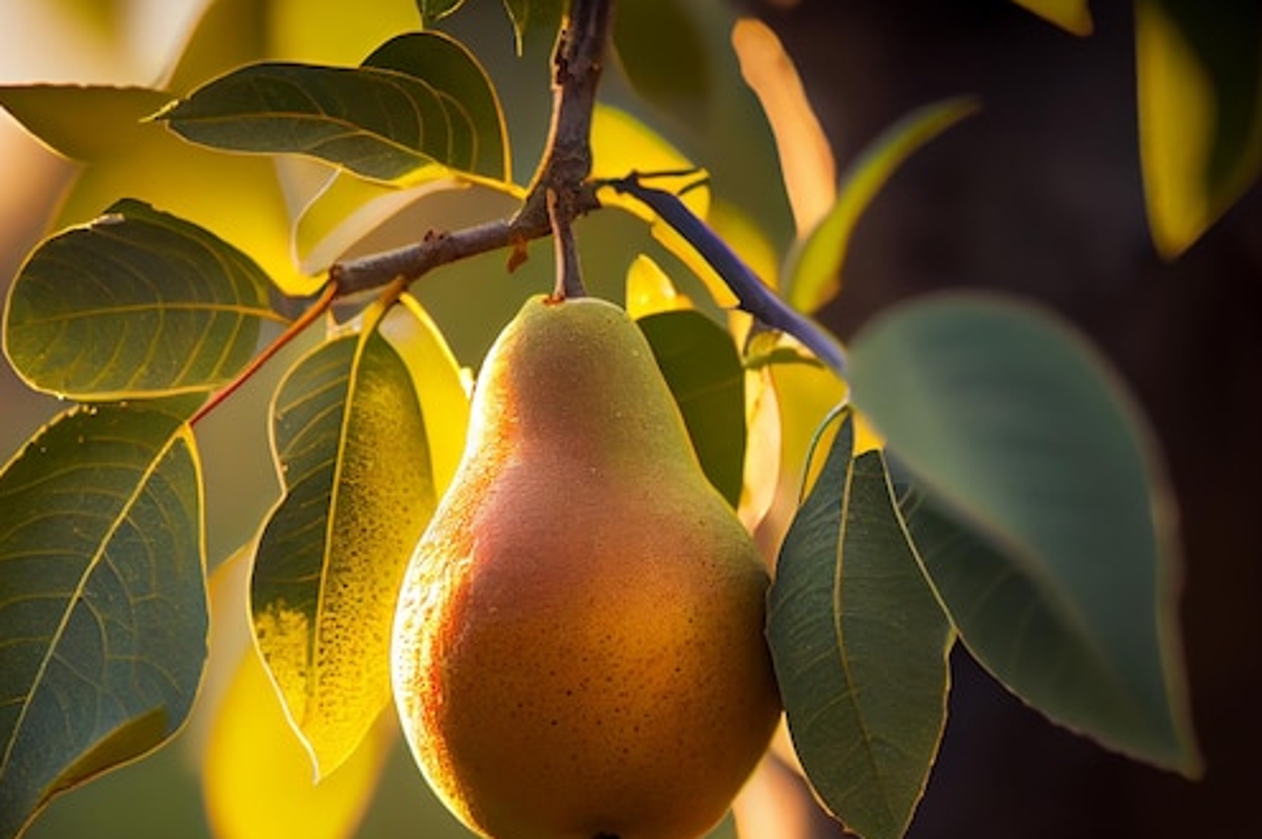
What's the yellow-green leaf at (339,535)'s width? Answer in centimeters. Leave out the unit. 2.9
Give me the longest visible dimension of the yellow-green leaf at (339,535). Answer in centimeters. Leave out the unit. 8.4
Between the green leaf at (54,631) and the yellow-green leaf at (339,535), what's the distance? Answer in centimeters. Leave out the unit. 5.8
